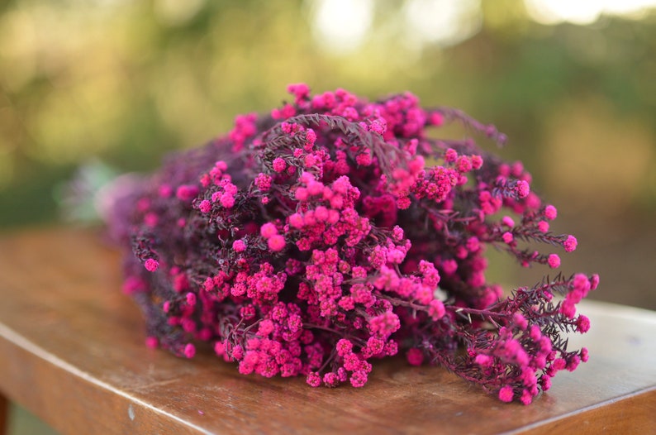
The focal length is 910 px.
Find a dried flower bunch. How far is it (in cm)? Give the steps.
Position in the image: (351, 250)
Endpoints: (113, 217), (596, 283)
Span in the image = √((596 − 113)² + (283 − 217)²) = 487 px
Physical span ≈ 30.0 cm
Depth = focal length × physical span / span in the image = 910 × 30.0 / 487 = 56.1 cm
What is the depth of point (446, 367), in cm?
54.9
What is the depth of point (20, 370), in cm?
66.3
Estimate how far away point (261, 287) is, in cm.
53.5
